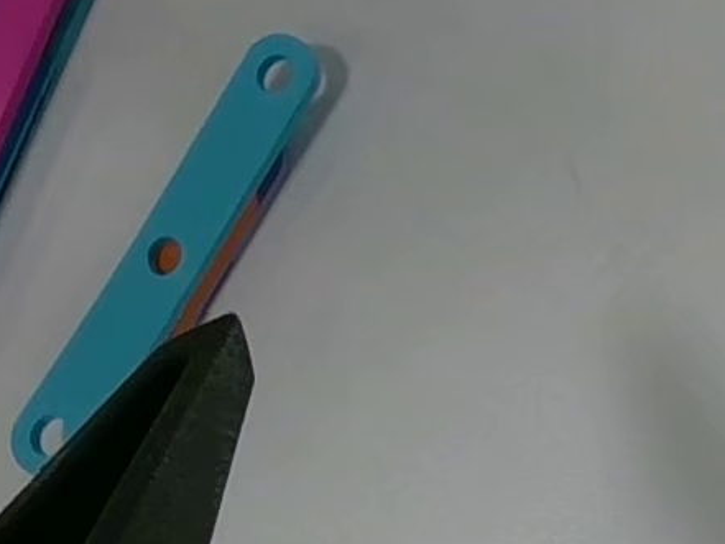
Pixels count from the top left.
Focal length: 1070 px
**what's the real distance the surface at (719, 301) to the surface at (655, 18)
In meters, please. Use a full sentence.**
The straight-line distance between the surface at (719, 301) and the surface at (655, 18) is 0.068 metres.

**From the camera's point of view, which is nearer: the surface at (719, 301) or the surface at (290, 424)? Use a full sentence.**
Of the surface at (719, 301) and the surface at (290, 424), the lower depth value goes to the surface at (719, 301).

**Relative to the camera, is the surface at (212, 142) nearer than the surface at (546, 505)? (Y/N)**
N

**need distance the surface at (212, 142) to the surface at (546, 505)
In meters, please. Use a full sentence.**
The surface at (546, 505) lies at a distance from the surface at (212, 142) of about 0.117 metres.

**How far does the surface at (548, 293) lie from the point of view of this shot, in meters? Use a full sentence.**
The range from the camera to the surface at (548, 293) is 0.234 metres.

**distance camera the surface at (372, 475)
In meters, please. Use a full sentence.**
The camera's distance to the surface at (372, 475) comes out to 0.241 metres.

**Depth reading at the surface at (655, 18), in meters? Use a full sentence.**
Along the camera's viewing axis, the surface at (655, 18) is 0.241 metres out.

